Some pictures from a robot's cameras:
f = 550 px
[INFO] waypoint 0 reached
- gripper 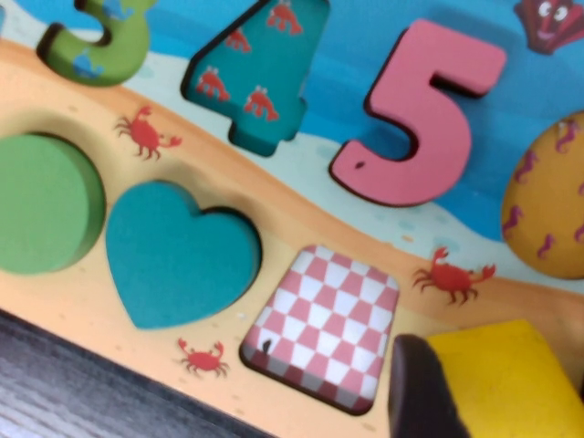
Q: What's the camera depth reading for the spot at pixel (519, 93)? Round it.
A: It's roughly 11 centimeters from the lens.
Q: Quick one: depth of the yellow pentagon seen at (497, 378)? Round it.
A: The camera is 11 centimeters from the yellow pentagon seen at (497, 378).
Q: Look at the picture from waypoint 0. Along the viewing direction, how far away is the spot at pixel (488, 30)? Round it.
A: 11 centimeters from the camera.
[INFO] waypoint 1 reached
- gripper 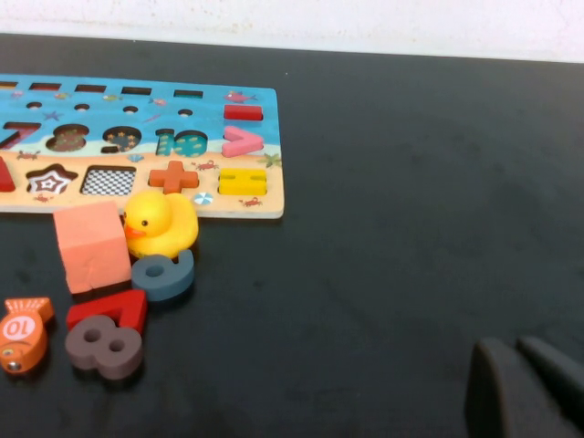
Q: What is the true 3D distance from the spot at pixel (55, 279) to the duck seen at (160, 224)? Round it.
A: Looks like 6 centimeters.
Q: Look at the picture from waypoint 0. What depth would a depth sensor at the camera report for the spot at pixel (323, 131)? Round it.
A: 12 centimeters from the camera.
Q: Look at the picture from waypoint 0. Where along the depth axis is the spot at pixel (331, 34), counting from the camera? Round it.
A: 12 centimeters, roughly.
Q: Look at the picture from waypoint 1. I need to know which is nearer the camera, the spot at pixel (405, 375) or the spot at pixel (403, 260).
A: The spot at pixel (405, 375) is the nearer one.
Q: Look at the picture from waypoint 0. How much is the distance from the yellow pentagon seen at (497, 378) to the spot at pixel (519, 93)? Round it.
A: About 6 centimeters.
